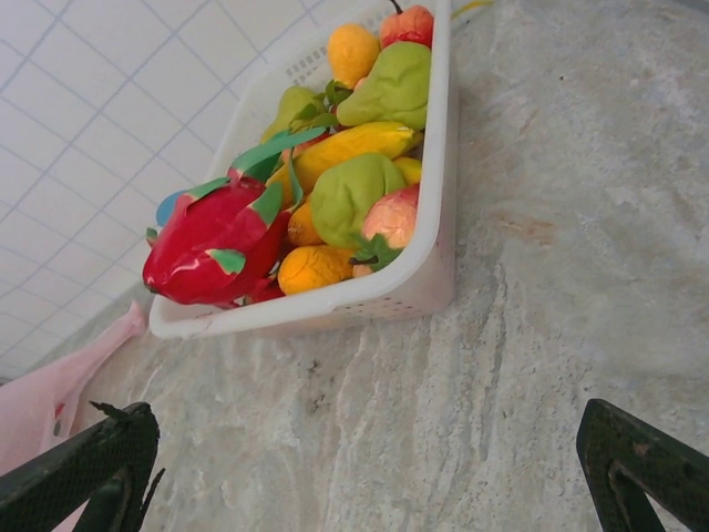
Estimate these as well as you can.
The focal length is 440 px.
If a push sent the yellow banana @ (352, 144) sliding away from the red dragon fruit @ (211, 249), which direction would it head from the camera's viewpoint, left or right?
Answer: Right
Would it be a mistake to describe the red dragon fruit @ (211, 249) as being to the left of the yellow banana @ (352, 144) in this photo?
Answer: No
